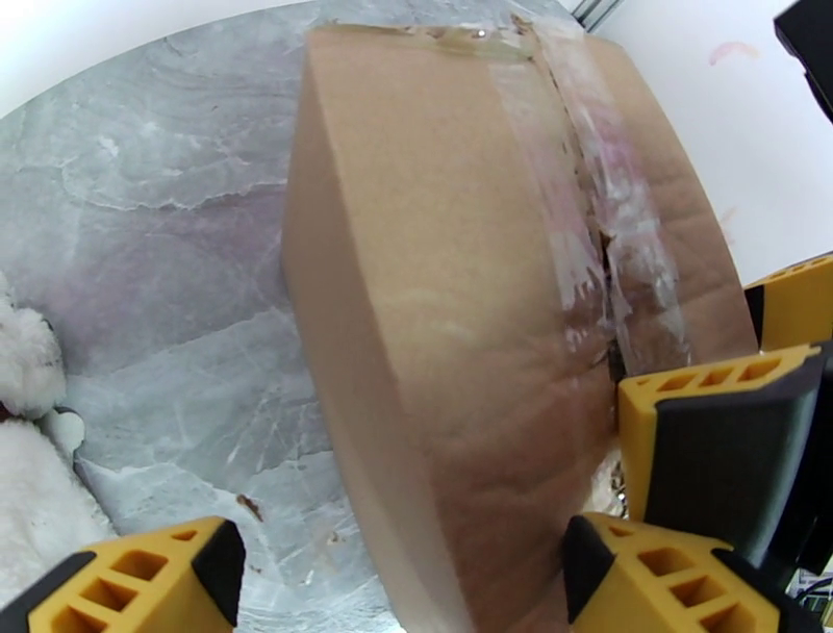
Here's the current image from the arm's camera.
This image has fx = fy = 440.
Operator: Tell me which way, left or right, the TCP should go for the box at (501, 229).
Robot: Right for the box.
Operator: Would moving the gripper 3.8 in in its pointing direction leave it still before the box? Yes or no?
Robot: no
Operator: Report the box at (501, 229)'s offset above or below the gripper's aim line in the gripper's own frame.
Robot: Shift 2.3 in up.
